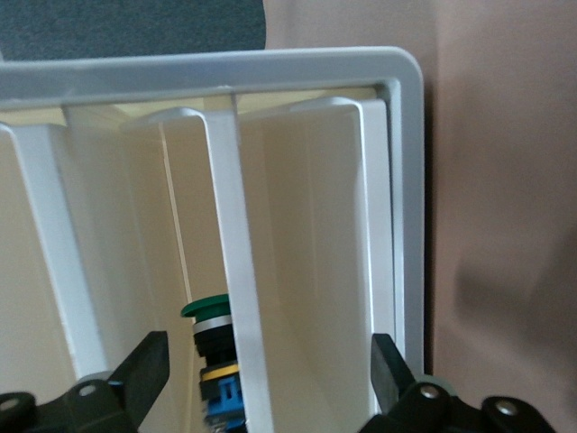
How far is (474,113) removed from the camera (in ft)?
0.43

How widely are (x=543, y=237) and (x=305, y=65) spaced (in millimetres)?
102

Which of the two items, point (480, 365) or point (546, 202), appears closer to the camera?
point (546, 202)

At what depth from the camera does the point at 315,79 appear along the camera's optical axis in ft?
0.46

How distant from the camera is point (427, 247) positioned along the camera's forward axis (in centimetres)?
17.1

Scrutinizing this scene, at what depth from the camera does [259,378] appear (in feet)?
0.53

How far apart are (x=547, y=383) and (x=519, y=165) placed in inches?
2.83

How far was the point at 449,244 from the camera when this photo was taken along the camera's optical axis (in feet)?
0.51

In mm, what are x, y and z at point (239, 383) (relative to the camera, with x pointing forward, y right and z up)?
(185, -28, -87)

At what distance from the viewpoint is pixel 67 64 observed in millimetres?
117

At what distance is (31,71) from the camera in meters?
0.11

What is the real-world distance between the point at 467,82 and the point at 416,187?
0.158 ft

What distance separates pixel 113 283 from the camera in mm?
169

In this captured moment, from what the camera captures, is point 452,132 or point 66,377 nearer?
point 452,132

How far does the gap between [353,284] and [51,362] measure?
21.4 cm

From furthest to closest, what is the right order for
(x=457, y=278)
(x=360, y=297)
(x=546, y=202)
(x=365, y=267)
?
(x=360, y=297) → (x=365, y=267) → (x=457, y=278) → (x=546, y=202)

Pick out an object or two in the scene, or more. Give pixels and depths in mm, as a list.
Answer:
- green button [213,312]: 202 mm

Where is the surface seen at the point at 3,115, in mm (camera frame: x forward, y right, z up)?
(120, -100, 37)
